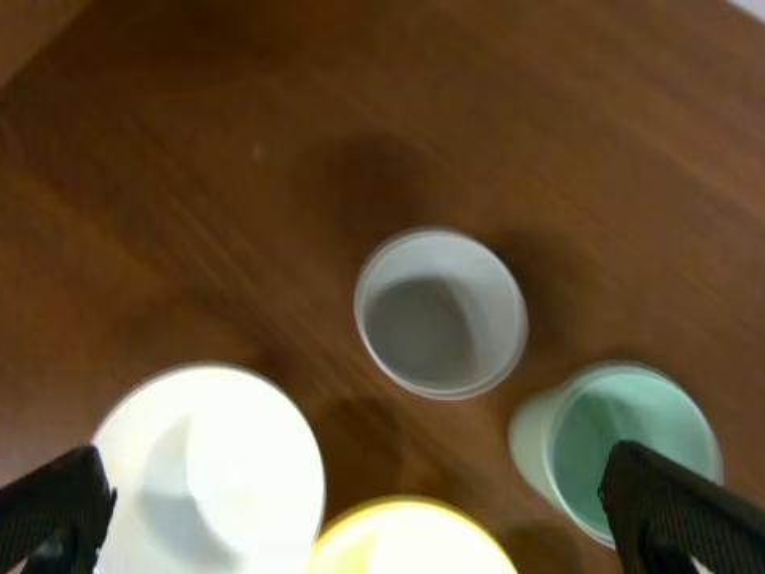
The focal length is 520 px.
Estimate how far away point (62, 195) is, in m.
0.34
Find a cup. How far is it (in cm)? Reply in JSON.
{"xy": [440, 310], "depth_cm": 32.6}
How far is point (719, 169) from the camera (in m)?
0.36
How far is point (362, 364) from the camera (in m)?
0.32
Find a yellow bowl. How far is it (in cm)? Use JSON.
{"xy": [404, 534], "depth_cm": 28.5}
